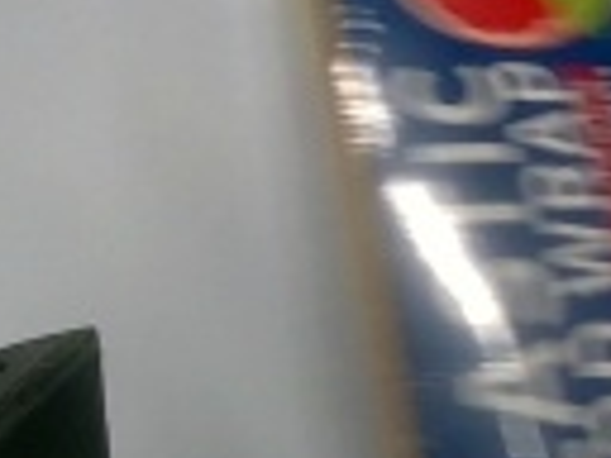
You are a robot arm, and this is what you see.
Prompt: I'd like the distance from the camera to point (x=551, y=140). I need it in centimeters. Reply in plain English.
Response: Roughly 15.2 centimeters.

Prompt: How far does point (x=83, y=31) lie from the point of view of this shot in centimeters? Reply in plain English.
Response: Point (x=83, y=31) sits about 23.0 centimeters away.

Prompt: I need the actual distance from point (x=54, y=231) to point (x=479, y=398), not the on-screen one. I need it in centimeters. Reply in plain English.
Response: roughly 10.3 centimeters

